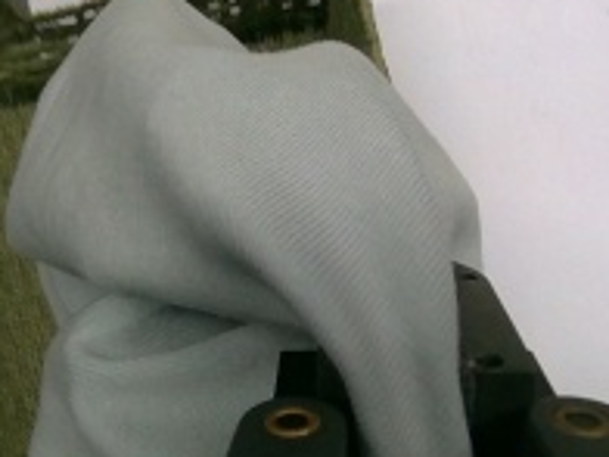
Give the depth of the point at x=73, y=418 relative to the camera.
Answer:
Approximately 131 millimeters
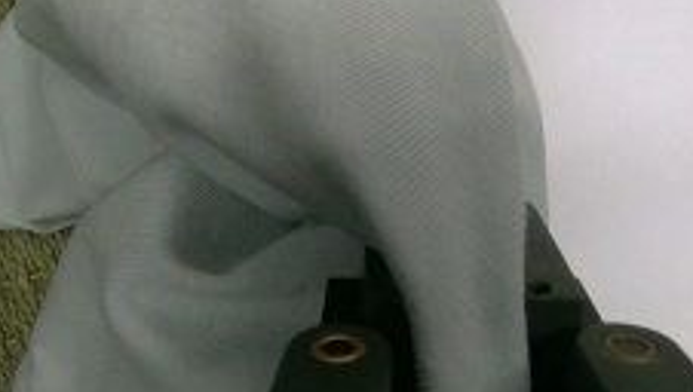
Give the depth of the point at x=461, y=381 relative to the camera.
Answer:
Approximately 80 millimeters
